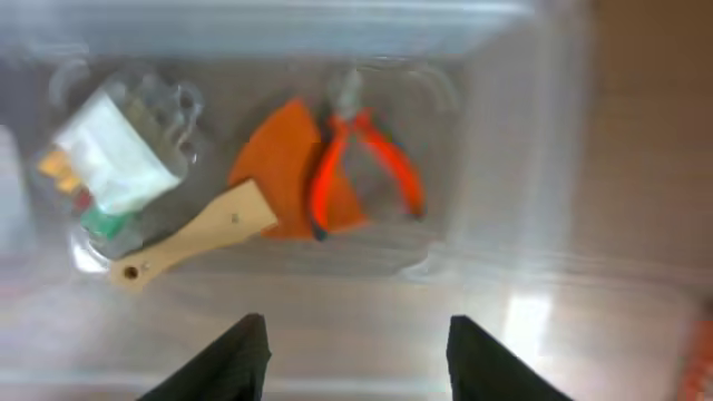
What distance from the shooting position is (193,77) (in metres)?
0.242

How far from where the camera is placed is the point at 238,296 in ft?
0.929

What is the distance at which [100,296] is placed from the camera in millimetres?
285

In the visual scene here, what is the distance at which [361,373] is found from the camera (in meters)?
0.299

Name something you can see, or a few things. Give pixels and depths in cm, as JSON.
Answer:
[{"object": "tub", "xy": [524, 167], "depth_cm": 25.3}, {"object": "pliers", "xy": [396, 162], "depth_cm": 25.2}]

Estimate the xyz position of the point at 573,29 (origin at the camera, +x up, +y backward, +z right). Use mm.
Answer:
(109, -230, 141)

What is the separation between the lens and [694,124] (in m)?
0.243

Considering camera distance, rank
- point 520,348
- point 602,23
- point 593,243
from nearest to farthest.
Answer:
point 602,23 → point 593,243 → point 520,348

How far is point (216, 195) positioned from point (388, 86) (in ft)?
0.472

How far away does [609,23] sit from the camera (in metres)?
0.228

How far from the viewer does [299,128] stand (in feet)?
0.780

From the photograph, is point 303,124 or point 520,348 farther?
point 520,348

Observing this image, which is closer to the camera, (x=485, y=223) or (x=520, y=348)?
(x=485, y=223)

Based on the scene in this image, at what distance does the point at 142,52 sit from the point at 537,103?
10.49 inches

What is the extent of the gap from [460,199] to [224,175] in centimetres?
17.0

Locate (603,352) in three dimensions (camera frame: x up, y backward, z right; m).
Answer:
(-0.124, -0.289, 0.202)

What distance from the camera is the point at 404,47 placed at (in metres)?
0.235

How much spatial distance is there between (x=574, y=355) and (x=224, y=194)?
29.9 cm
